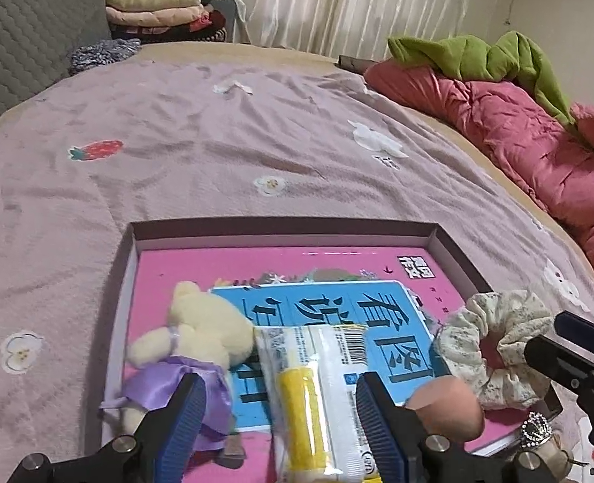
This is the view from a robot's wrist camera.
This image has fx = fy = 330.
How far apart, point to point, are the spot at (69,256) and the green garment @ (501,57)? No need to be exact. 118 cm.
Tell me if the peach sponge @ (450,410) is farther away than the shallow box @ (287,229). No.
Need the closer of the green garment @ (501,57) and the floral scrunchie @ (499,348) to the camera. The floral scrunchie.
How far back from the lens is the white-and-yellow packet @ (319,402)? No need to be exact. 16 cm.
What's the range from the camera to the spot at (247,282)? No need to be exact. 25 cm.
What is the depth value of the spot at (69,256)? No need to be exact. 23 cm.
